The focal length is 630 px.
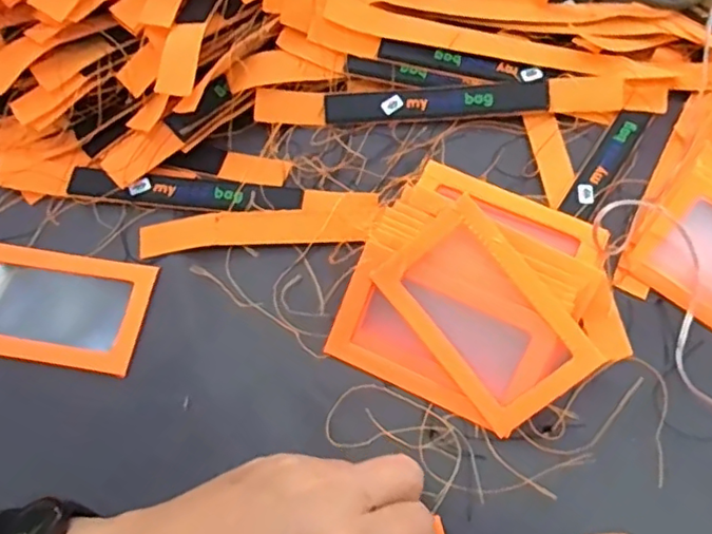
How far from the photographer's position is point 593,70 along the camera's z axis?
39.1 centimetres

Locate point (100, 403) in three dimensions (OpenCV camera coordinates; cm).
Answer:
(-13.3, 7.2, 32.5)

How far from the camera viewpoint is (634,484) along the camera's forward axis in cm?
29.6

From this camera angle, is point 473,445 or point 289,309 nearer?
point 473,445

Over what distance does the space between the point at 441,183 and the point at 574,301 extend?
101mm

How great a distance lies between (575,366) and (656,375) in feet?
0.19

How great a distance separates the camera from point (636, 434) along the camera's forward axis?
0.31 metres

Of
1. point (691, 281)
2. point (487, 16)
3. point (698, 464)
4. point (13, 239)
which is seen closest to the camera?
point (698, 464)

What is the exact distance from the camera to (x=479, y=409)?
31.0 centimetres

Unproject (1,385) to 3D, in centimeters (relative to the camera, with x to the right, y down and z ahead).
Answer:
(-18.6, 6.3, 33.0)

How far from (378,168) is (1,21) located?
0.23 m

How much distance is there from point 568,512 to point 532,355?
0.08 metres

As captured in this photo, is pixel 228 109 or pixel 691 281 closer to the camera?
pixel 691 281

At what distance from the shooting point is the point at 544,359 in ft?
0.98

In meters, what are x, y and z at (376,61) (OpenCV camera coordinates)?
(0.013, -0.129, 0.403)

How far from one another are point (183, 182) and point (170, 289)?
0.227 feet

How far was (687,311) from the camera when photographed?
33.1 cm

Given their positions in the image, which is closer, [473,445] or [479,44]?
[473,445]

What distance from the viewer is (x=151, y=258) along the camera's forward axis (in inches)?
14.15

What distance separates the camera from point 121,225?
0.37m

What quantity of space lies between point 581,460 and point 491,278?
100 mm

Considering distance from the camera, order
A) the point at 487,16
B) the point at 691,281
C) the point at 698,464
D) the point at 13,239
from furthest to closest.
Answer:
the point at 487,16, the point at 13,239, the point at 691,281, the point at 698,464

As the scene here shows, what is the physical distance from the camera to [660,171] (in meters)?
0.37
